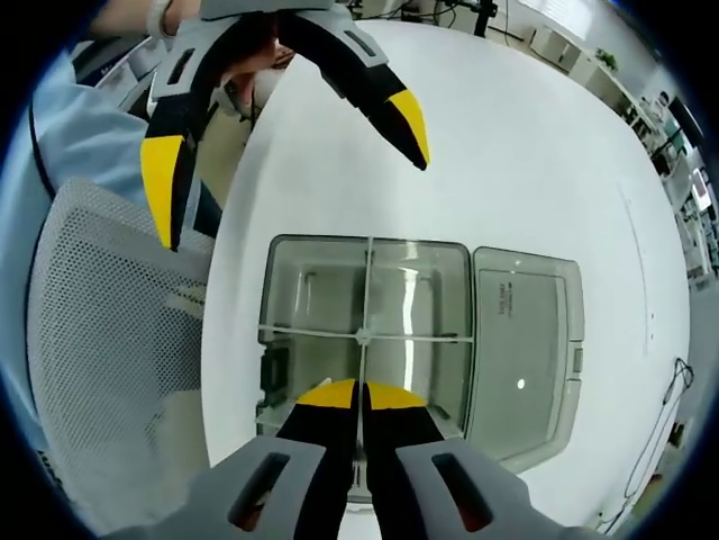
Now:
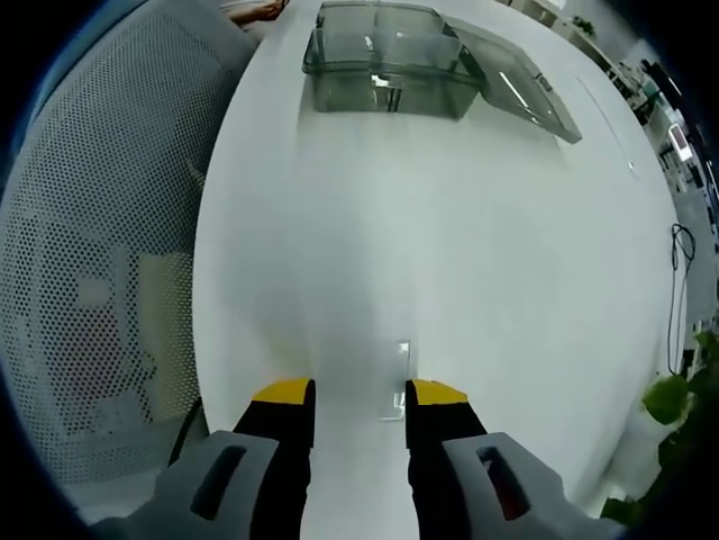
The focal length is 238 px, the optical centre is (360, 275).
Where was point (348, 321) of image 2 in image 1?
out of view
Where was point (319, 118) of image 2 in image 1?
hidden
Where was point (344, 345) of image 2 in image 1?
out of view
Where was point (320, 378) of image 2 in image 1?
out of view
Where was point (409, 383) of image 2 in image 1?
on the gripper
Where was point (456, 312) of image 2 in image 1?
out of view
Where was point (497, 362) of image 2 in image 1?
out of view
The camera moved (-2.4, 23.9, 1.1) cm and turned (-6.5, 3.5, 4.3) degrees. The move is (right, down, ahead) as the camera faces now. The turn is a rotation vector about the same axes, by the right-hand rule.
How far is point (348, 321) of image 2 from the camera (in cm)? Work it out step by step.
Same point in image 1: out of view, so can't triangulate
Depth by eye ≈ 12.4 cm
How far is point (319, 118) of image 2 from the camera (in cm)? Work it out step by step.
Same point in image 1: hidden, so can't triangulate
Depth by eye ≈ 14.0 cm
